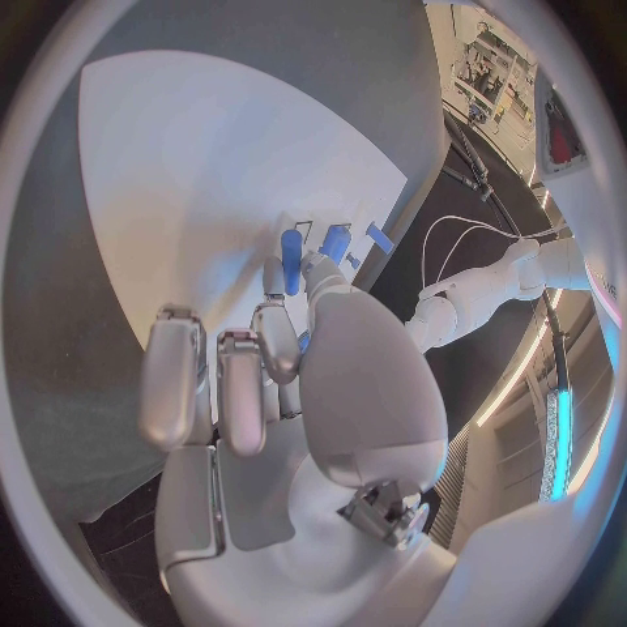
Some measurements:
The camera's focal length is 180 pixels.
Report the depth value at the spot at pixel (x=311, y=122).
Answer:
8.3 cm
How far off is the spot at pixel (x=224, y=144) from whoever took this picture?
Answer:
6.1 cm
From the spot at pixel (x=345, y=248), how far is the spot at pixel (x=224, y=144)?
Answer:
11.8 cm
